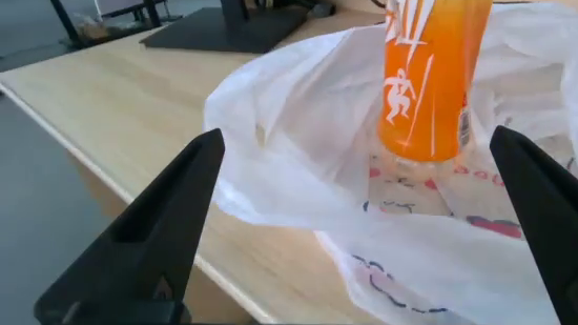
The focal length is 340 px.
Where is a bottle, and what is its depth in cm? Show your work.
Pixel: (436, 63)
Opposite edges: (385, 59), (475, 63)
Size in pixels = √((475 − 385)² + (63 − 59)²) = 90 px
Real size ≈ 5.8 cm
Depth = focal length × real size ÷ size in pixels = 340 × 5.8 ÷ 90 = 21.9 cm
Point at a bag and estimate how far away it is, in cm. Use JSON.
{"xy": [305, 130], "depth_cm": 25.5}
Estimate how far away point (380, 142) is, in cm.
26.7
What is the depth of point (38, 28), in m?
3.221
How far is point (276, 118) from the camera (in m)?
0.242
